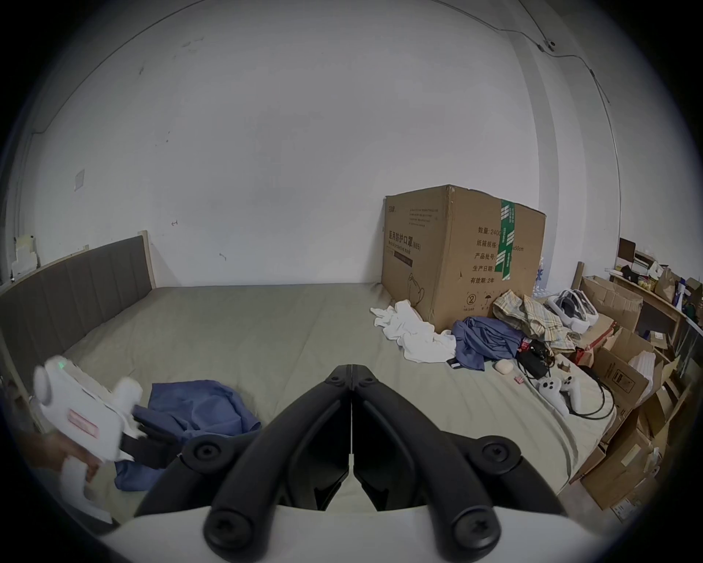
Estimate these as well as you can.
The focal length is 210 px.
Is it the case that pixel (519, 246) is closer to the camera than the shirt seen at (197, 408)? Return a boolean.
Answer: False
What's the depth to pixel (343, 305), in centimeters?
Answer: Roughly 89.0cm.
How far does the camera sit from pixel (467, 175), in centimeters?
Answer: It's about 109.1cm away.
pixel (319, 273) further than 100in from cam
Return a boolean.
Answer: False
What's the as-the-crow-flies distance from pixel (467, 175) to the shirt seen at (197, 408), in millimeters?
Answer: That's roughly 1617mm.
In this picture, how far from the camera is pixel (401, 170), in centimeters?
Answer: Around 104.5cm.
